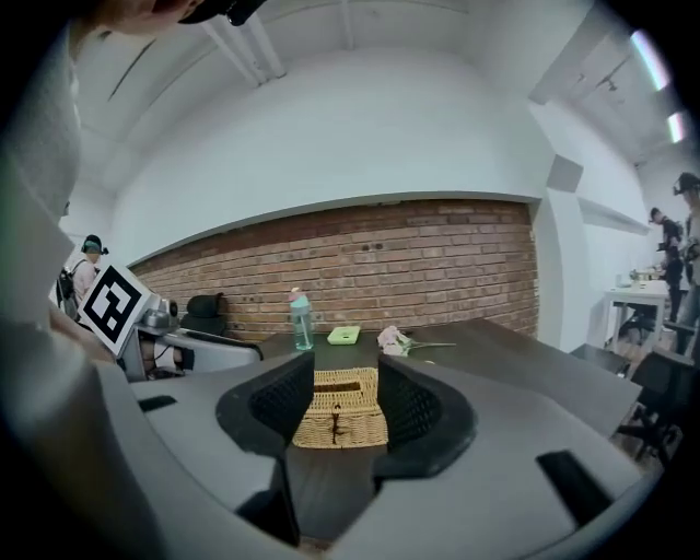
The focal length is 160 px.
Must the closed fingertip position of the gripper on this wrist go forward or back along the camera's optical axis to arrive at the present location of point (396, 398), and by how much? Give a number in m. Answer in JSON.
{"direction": "back", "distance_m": 0.031}

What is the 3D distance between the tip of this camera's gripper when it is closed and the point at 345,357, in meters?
0.54

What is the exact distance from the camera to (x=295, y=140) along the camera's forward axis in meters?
0.78

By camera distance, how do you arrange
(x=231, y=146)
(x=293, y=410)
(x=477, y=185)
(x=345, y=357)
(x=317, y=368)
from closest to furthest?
(x=293, y=410) → (x=317, y=368) → (x=345, y=357) → (x=477, y=185) → (x=231, y=146)

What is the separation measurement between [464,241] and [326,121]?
1.03 m

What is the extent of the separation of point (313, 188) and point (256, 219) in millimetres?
378

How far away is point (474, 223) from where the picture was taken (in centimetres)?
77.1

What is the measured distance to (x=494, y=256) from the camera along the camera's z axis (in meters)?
0.75

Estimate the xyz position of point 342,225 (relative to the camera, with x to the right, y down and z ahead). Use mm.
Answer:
(-28, -265, 876)

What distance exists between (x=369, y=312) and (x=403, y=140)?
3.039 feet

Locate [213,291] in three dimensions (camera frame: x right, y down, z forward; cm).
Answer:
(-97.7, 12.3, 101.1)

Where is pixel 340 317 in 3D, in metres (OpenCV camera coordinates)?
(-0.040, 0.232, 0.875)

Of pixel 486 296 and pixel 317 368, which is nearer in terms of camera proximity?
pixel 317 368

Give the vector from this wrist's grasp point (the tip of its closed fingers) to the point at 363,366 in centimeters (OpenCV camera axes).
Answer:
(5.8, 24.9, 39.3)

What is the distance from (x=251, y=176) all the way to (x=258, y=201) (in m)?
0.19

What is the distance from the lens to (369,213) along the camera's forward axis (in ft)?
2.81

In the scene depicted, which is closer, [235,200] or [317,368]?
[317,368]

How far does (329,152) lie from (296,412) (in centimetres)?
98.7

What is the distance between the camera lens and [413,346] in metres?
0.58

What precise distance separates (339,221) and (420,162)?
0.52m

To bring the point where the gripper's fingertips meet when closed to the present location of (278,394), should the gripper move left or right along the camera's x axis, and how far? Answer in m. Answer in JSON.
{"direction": "left", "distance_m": 0.024}

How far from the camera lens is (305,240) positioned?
0.91 meters

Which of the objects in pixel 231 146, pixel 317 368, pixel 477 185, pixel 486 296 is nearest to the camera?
pixel 317 368

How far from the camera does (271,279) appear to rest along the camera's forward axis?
936 mm

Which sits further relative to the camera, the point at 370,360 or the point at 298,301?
the point at 298,301

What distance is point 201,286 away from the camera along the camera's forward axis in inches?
40.65

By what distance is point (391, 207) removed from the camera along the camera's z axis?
83.9 cm
